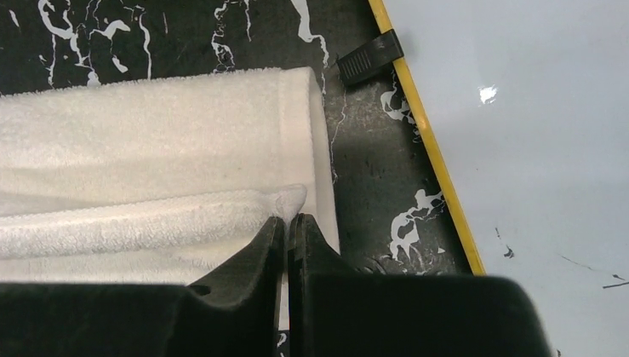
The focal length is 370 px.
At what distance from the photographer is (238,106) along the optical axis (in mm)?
230

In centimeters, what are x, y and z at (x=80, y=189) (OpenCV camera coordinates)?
(-14.3, 0.7, 22.1)

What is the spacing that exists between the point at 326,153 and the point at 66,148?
16.3 cm

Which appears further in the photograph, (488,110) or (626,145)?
(488,110)

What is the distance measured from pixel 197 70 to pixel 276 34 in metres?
0.049

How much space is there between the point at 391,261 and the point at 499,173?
0.077 meters

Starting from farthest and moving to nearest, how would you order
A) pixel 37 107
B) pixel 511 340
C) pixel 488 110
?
pixel 37 107, pixel 488 110, pixel 511 340

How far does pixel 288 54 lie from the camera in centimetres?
20.4

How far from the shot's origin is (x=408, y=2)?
0.165 m

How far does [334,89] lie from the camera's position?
20.4 centimetres

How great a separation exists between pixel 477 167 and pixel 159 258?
0.153 m

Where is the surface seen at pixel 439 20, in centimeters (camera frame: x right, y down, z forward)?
(5.4, -6.9, 16.1)

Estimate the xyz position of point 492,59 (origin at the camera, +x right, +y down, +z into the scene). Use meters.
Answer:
(0.074, -0.050, 0.155)

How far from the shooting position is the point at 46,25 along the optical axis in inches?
8.31

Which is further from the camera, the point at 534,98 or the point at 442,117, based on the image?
the point at 442,117

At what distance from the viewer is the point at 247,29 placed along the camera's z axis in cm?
20.4

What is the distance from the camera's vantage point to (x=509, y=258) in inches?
6.77

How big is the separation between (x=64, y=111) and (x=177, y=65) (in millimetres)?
87

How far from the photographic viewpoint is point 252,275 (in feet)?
0.274

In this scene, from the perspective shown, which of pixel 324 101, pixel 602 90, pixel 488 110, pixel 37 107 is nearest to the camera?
pixel 602 90

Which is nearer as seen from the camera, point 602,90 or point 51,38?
point 602,90

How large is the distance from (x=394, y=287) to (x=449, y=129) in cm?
15.2

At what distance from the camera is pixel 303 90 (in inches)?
8.00
